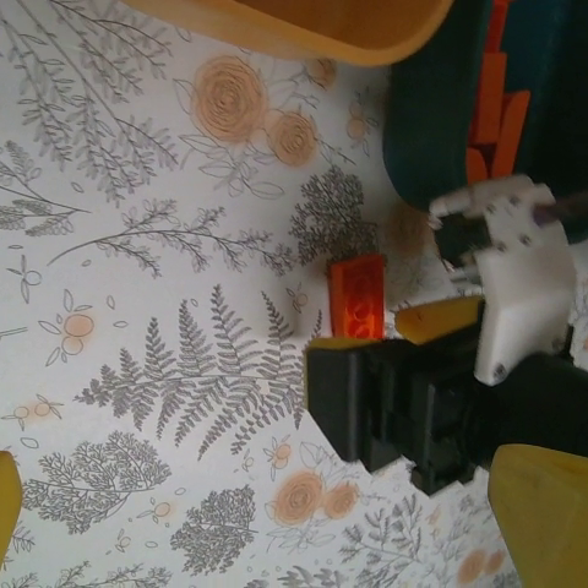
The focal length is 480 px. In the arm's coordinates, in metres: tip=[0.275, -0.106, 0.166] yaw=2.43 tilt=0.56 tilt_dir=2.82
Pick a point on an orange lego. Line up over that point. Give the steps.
Orange lego: at (355, 278)
Where the gripper would land: (89, 301)
Offset right in the image ≈ 0.149 m
Offset up in the image ≈ -0.005 m, ignoring height (the point only appears above the landing spot because of the viewpoint)
Image right, in the arm's axes = (cos(yaw), sin(yaw)) = (cos(2.43), sin(2.43)) = (-0.757, 0.653)
Image up, in the arm's axes = (-sin(yaw), cos(yaw)) = (-0.653, -0.757)
Move = offset right × image right + offset up × image up = 0.149 × (-0.757, 0.653) + (-0.005) × (-0.653, -0.757) = (-0.110, 0.101) m
Goal = tip + move = (0.275, -0.106) + (-0.110, 0.101) = (0.165, -0.005) m
Length of the move = √((-0.110)² + 0.101²) = 0.149 m
Already lined up (within 0.02 m)? 0.149 ≥ 0.02, so no
